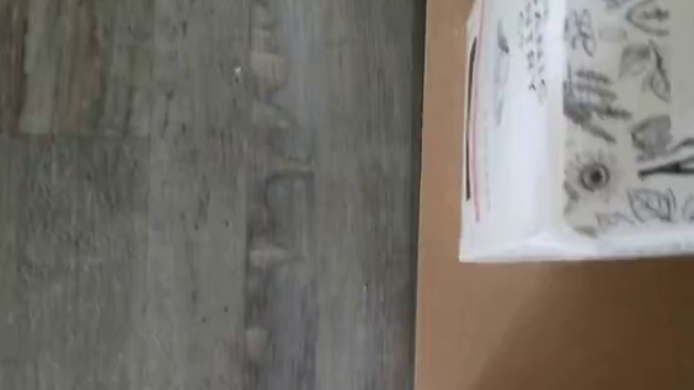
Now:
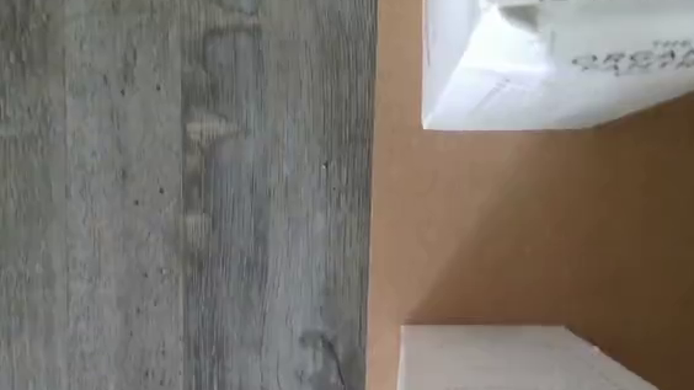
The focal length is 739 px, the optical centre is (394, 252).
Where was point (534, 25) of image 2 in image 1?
[594, 235]
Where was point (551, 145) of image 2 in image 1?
[564, 275]
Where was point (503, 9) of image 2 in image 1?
[575, 227]
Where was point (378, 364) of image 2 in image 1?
out of view
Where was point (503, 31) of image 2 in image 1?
[573, 237]
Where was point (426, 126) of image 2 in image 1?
[463, 259]
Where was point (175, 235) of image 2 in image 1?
[236, 347]
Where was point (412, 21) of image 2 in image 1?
[450, 177]
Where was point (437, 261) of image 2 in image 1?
[472, 371]
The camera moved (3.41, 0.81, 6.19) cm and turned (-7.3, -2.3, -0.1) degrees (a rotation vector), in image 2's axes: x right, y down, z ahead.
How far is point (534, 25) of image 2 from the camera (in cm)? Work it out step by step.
Match in image 1: (594, 235)
Lens distortion: small
Corrected for the turn = (594, 235) rotated by (7.3, 2.3, 0.1) degrees = (629, 140)
Shift in y = 140 - 25 = 115 px
Pixels from centre = 140 - 252 = -112 px
Depth = (focal length * move down - pixels from centre * move ahead) / shift = (739 * 0.81 - (-112) * 6.19) / 115 = (598.59 - (-693.28)) / 115 = 1291.87 / 115 = 11.2 cm
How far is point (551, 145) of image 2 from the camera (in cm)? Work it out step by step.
Match in image 1: (564, 275)
Lens distortion: small
Corrected for the turn = (564, 275) rotated by (7.3, 2.3, 0.1) degrees = (596, 181)
Shift in x = 596 - 551 = 45 px
Pixels from centre = 596 - 394 = 202 px
Depth = (focal length * move right - pixels from centre * move ahead) / shift = (739 * 3.41 - 202 * 6.19) / 45 = (2519.99 - 1250.38) / 45 = 1269.61 / 45 = 28.2 cm
